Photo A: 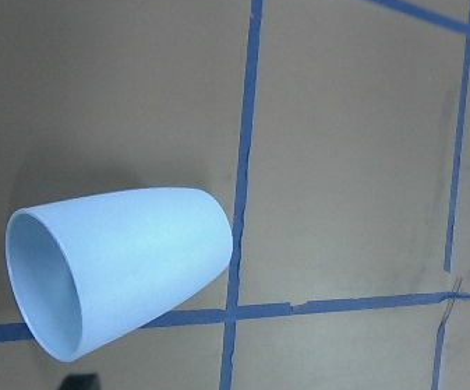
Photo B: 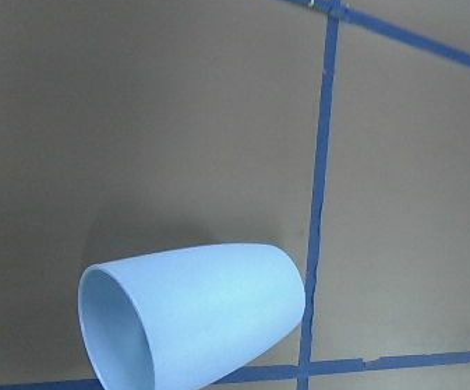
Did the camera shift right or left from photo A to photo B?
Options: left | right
left
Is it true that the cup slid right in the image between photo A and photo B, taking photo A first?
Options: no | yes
yes
